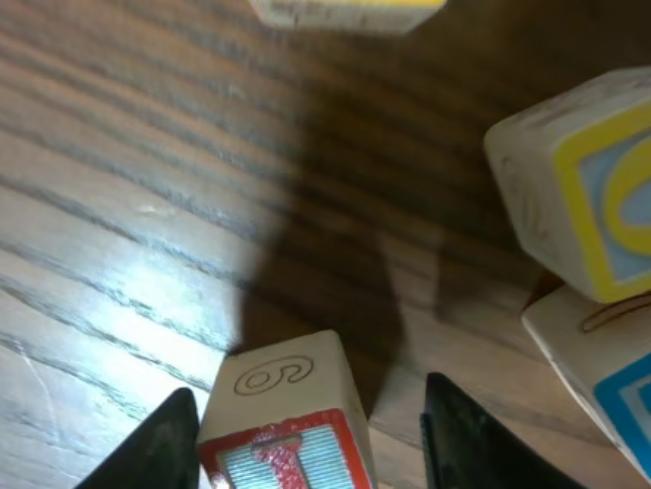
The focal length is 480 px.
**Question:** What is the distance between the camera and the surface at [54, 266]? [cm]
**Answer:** 10.8 centimetres.

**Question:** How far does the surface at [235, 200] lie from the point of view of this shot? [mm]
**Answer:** 105 millimetres.

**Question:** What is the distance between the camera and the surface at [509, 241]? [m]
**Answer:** 0.109 metres.

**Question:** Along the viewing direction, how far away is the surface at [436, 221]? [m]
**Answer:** 0.107 metres.

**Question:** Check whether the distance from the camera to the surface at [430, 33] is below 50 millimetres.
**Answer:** No.

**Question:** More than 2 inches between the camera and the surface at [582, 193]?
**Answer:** Yes.

